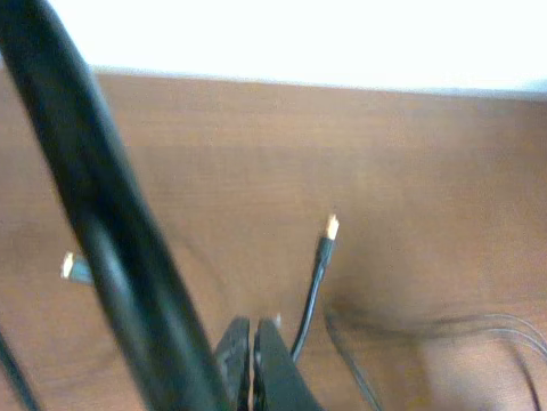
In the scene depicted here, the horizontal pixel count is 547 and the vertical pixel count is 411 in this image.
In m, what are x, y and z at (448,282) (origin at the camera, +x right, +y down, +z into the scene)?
(0.201, 0.088, 0.431)

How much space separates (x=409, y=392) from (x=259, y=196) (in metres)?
0.247

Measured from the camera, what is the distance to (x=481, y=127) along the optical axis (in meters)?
0.596

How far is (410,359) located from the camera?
373 mm

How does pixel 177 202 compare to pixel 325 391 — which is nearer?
pixel 325 391

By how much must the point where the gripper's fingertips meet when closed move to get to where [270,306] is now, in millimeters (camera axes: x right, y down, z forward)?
(2, 65, 267)

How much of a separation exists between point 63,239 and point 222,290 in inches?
6.23

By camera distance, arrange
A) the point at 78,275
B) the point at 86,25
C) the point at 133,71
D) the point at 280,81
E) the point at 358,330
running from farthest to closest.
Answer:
1. the point at 280,81
2. the point at 133,71
3. the point at 86,25
4. the point at 358,330
5. the point at 78,275

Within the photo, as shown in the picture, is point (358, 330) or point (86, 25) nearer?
point (358, 330)

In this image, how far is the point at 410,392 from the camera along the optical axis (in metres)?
0.357

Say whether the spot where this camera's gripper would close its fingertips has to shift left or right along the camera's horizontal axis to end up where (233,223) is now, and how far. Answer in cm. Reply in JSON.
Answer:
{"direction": "left", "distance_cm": 3.9}

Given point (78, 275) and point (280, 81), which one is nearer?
point (78, 275)

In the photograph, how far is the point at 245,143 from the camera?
0.454 meters

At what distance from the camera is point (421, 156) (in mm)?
524

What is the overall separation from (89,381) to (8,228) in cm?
16.0

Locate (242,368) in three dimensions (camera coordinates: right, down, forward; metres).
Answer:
(-0.006, 0.030, 0.067)

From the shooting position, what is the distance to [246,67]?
0.506 m

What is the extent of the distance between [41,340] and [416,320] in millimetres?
357

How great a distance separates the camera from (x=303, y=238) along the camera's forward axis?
0.410 metres

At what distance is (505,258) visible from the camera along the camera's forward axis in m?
0.473

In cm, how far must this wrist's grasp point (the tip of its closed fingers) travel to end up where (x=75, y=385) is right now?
26.9

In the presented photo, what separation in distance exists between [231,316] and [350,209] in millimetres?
192

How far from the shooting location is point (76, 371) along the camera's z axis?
0.291 metres

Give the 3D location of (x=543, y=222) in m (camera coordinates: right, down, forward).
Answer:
(0.374, 0.023, 0.523)

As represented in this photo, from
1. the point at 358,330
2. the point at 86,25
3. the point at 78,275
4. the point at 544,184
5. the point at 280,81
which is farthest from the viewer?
the point at 544,184

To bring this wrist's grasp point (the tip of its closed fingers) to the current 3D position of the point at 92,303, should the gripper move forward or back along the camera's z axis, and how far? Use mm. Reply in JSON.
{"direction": "forward", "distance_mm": 225}

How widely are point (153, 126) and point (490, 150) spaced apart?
1.617 feet
